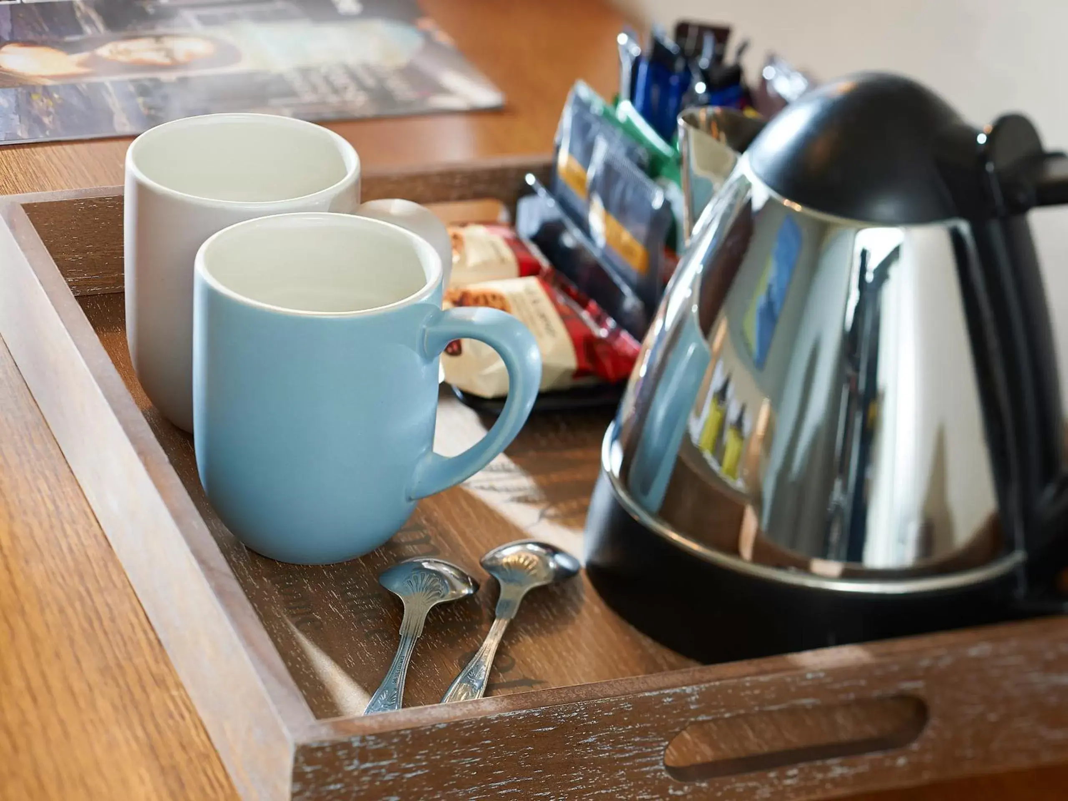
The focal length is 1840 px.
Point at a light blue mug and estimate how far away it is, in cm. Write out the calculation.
Location: (331, 382)
Edges: (325, 562), (338, 216)
Span in pixels = sqrt((338 - 325)**2 + (562 - 216)**2) = 346 px
Physical span ~ 11.5 cm
Distance from the camera = focal length * physical span / span in pixels = 1840 * 11.5 / 346 = 61.2 cm
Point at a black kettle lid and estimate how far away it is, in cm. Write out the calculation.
Location: (861, 149)
Edges: (748, 149), (972, 141)
Span in pixels = sqrt((972 - 748)**2 + (149 - 141)**2) = 224 px
Physical span ~ 7.2 cm
Distance from the camera = focal length * physical span / span in pixels = 1840 * 7.2 / 224 = 59.1 cm
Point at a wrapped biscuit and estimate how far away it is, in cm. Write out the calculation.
Location: (554, 336)
Edges: (450, 344), (636, 340)
Span in pixels = sqrt((636 - 450)**2 + (344 - 340)**2) = 186 px
Physical span ~ 7.6 cm
Distance from the camera = focal length * physical span / span in pixels = 1840 * 7.6 / 186 = 75.2 cm
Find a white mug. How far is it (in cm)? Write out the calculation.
Location: (201, 206)
Edges: (130, 356), (280, 117)
Span in pixels = sqrt((280 - 130)**2 + (356 - 117)**2) = 282 px
Physical span ~ 10.2 cm
Distance from the camera = focal length * physical span / span in pixels = 1840 * 10.2 / 282 = 66.6 cm
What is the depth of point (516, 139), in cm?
99.0
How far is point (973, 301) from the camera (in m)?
0.59
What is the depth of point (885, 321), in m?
0.59
